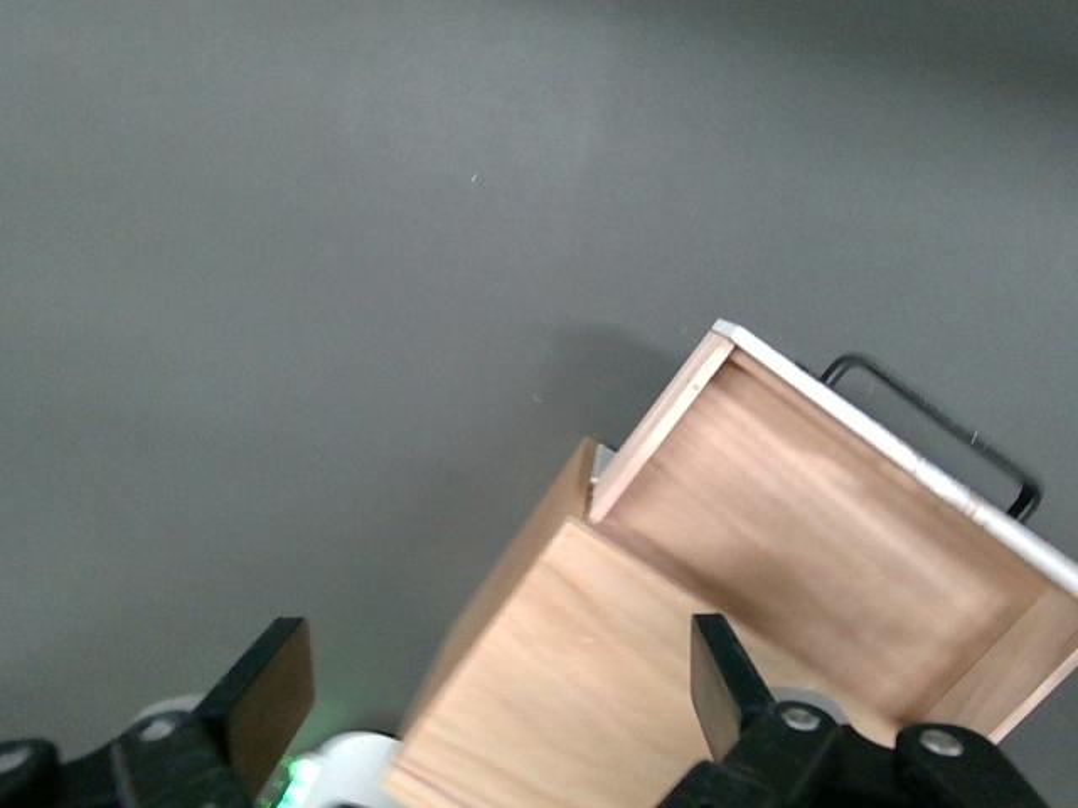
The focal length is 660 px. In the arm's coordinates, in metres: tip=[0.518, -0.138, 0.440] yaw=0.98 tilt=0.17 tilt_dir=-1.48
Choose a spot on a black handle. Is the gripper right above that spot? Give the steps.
Black handle: pixel (1031, 495)
Going straight down, the gripper lands at: (598, 383)
Offset right in the picture ≈ 0.296 m
Offset up in the picture ≈ -0.054 m
Picture right, in the arm's axes = (cos(yaw), sin(yaw)) = (cos(0.98), sin(0.98)) = (0.557, 0.830)
Picture up, in the arm's axes = (-sin(yaw), cos(yaw)) = (-0.830, 0.557)
Move = offset right × picture right + offset up × picture up = 0.296 × (0.557, 0.830) + (-0.054) × (-0.830, 0.557) = (0.210, 0.216) m
Target = tip + move = (0.518, -0.138) + (0.210, 0.216) = (0.728, 0.078) m
Length of the move = √(0.210² + 0.216²) = 0.301 m
Lined up (within 0.02 m)? 0.301 ≥ 0.02, so no
